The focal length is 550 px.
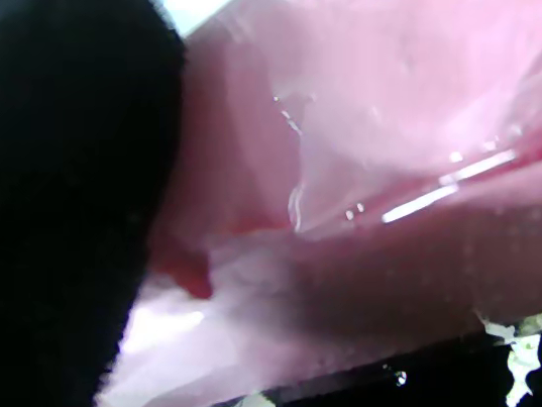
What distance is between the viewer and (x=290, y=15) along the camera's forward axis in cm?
9.4

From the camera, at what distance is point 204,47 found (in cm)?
9.7

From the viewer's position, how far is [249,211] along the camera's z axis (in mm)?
93

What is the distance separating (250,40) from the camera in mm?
96

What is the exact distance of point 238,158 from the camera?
94 millimetres
